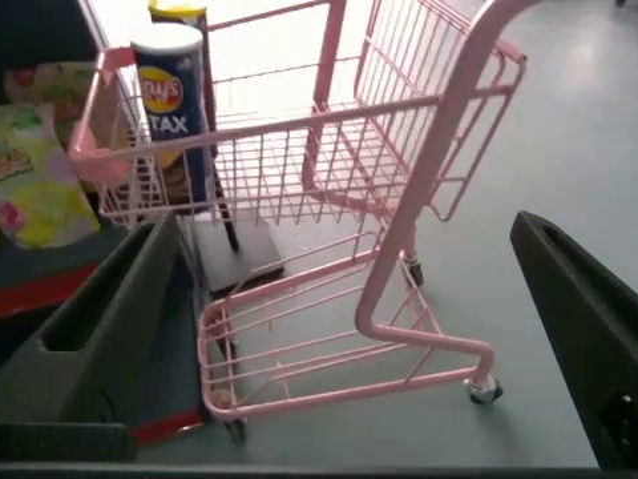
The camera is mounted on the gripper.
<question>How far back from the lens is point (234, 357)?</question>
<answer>about 106.8 centimeters</answer>
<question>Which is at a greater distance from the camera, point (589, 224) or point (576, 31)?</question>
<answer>point (576, 31)</answer>
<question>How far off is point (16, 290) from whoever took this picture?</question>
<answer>about 61.4 centimeters</answer>
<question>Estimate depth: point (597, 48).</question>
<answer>about 219.7 centimeters</answer>
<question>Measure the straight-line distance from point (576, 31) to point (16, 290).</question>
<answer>about 276.2 centimeters</answer>
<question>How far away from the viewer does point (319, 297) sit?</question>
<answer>about 119.9 centimeters</answer>
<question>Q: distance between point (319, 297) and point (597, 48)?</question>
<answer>about 202.8 centimeters</answer>
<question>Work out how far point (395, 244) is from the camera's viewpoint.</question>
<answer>about 54.9 centimeters</answer>
